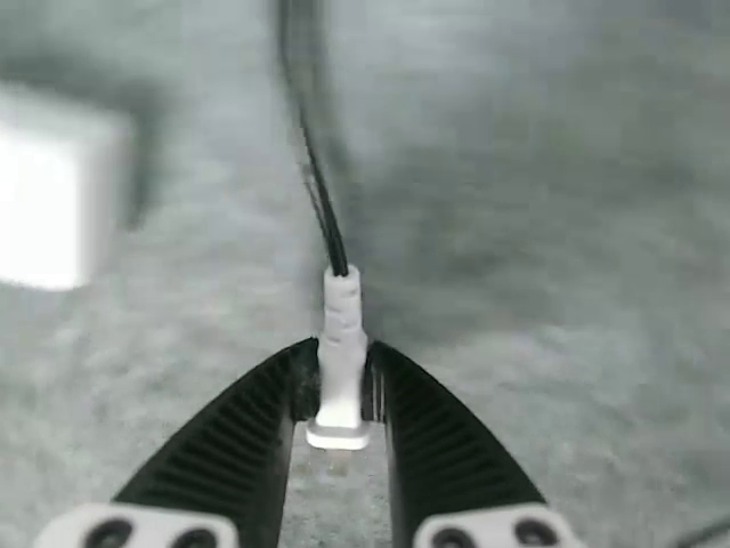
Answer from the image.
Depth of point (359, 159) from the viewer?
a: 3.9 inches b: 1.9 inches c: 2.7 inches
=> a
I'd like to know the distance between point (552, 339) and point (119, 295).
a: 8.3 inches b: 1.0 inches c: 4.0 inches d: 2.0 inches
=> c
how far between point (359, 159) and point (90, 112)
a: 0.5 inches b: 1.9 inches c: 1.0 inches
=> b
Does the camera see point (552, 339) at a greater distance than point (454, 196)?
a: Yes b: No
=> a
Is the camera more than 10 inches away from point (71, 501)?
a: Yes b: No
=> b
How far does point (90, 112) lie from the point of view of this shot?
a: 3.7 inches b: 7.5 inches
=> a
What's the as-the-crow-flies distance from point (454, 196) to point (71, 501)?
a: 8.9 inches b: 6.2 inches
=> b
